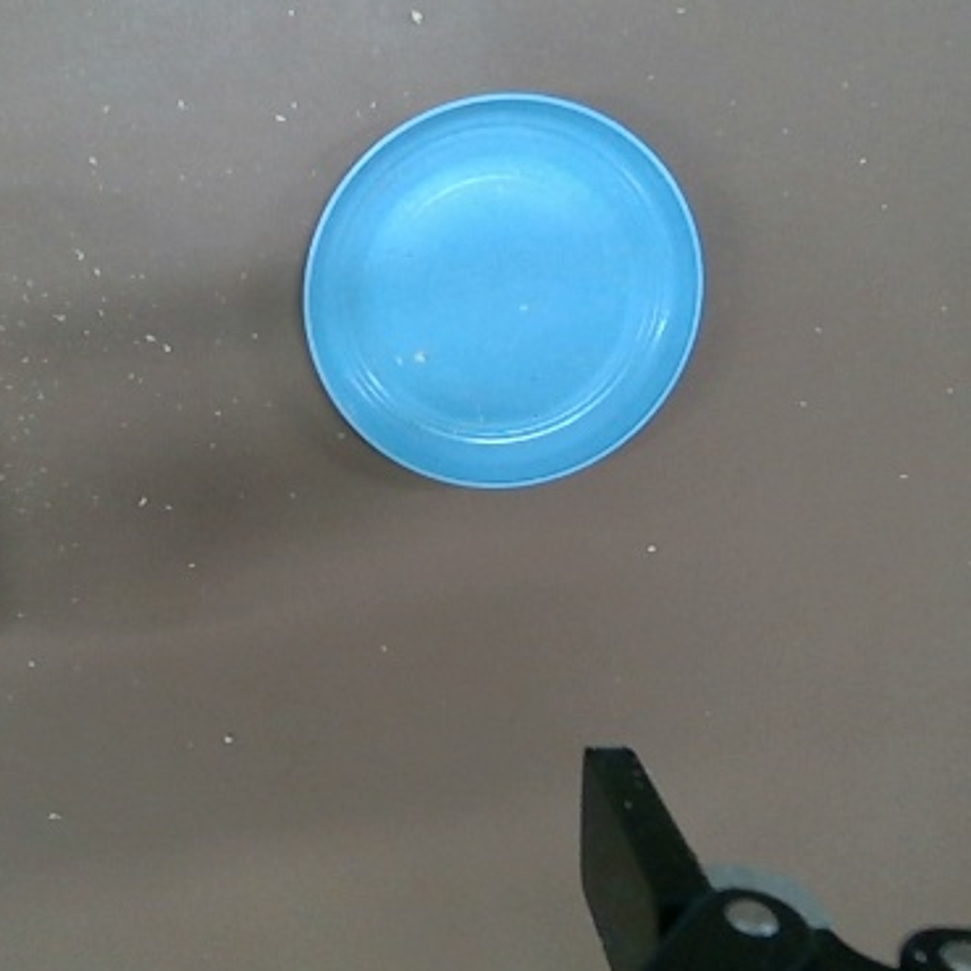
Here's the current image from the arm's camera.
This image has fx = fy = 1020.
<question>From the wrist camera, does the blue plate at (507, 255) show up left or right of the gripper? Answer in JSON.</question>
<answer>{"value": "right"}</answer>
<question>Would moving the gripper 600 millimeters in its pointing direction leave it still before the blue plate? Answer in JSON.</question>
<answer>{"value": false}</answer>
